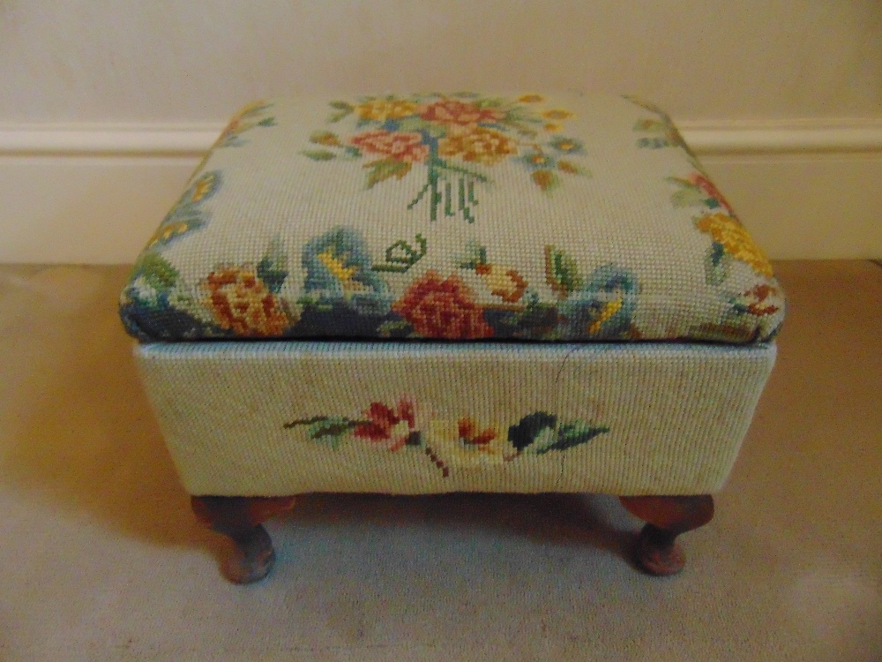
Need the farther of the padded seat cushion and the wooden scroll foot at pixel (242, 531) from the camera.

Of the padded seat cushion and the wooden scroll foot at pixel (242, 531), the one sitting further away is the wooden scroll foot.

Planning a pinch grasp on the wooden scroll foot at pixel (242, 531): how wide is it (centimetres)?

Width-wise, the wooden scroll foot at pixel (242, 531) comes in at 6.0 cm.

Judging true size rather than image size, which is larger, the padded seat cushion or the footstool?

Going by longest dimension, the larger of the padded seat cushion and the footstool is the footstool.

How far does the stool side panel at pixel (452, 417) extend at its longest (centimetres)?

Measured end to end, the stool side panel at pixel (452, 417) is approximately 37.8 cm.

